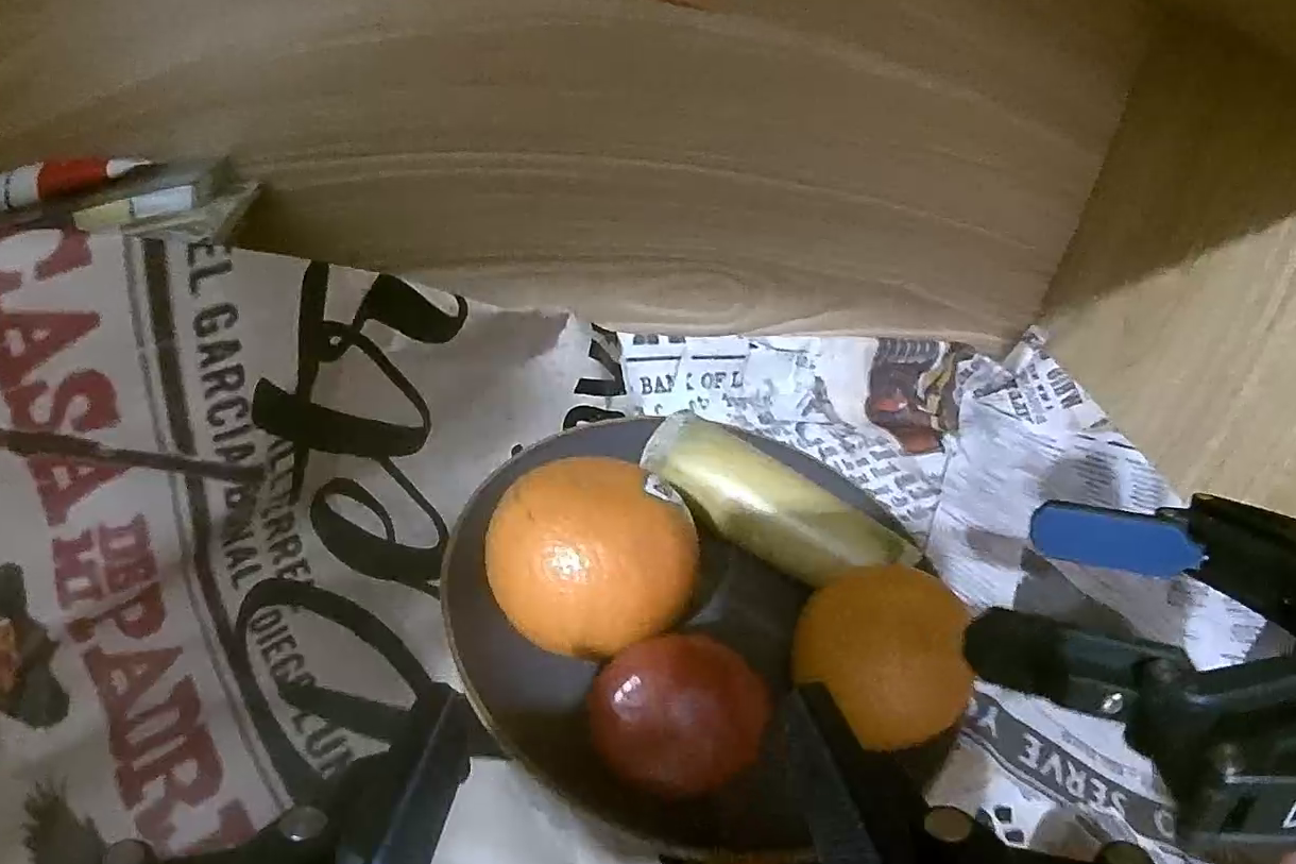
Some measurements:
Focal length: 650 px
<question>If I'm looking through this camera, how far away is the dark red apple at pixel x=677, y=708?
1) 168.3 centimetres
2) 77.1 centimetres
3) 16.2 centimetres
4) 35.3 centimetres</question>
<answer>3) 16.2 centimetres</answer>
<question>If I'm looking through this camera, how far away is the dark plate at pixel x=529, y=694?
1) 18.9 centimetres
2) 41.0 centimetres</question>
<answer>1) 18.9 centimetres</answer>
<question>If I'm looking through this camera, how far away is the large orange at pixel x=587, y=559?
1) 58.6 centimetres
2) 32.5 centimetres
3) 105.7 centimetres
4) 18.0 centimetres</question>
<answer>4) 18.0 centimetres</answer>
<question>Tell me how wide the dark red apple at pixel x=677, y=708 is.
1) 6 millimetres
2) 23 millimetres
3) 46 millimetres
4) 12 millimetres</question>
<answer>3) 46 millimetres</answer>
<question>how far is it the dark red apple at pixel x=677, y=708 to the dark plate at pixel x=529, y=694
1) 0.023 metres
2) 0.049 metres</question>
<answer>2) 0.049 metres</answer>
